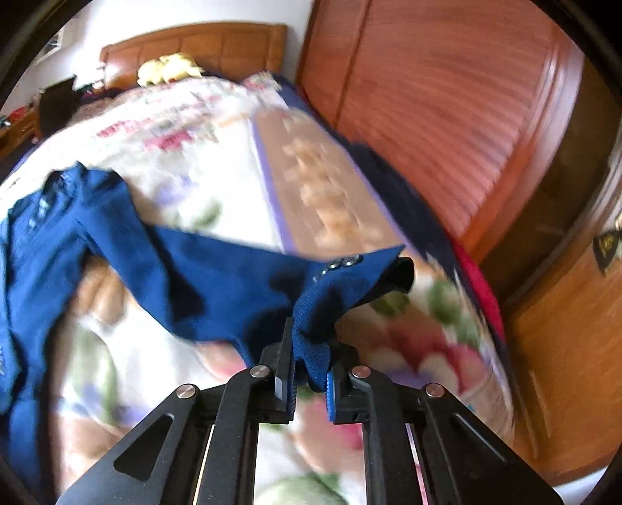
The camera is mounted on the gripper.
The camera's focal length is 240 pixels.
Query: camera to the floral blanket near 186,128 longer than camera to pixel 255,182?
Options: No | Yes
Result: Yes
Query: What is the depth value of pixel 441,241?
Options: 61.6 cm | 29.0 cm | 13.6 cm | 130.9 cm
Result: 29.0 cm
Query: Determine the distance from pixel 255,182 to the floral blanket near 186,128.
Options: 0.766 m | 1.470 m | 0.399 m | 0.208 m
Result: 0.399 m
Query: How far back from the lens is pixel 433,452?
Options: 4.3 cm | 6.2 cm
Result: 4.3 cm
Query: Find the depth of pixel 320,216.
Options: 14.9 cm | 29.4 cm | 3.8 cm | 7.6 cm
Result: 29.4 cm
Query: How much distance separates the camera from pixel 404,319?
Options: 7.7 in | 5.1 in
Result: 7.7 in
